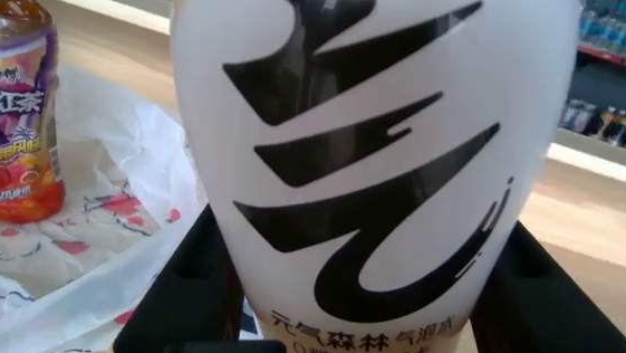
sensor-to-spot at pixel x=478, y=268 distance (mm): 72
distance from the spot at pixel x=311, y=321 to the spot at pixel x=183, y=206 (mm): 327
depth to the spot at pixel x=222, y=230 (mm): 78
the spot at pixel x=193, y=322 observed depth (mm): 69
more distant of the spot at pixel x=183, y=206 / the tea bottle @ x=9, y=115: spot at pixel x=183, y=206
the spot at pixel x=570, y=177 distance from lens (mm): 518
the tea bottle @ x=9, y=115 → the spot at pixel x=478, y=268 length (mm): 352
estimated depth of the spot at pixel x=328, y=331 (mm): 75
